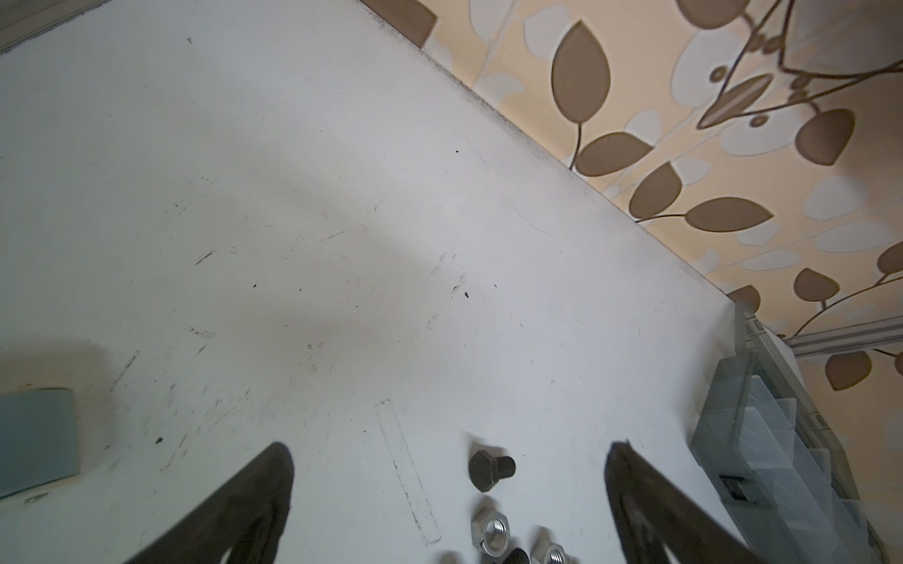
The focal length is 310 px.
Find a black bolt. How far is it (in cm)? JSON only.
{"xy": [487, 468], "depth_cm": 22.1}
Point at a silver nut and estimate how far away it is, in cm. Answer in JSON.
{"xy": [490, 533], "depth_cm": 21.5}
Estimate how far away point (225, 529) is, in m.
0.067
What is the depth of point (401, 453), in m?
0.212
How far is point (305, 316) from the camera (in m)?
0.215
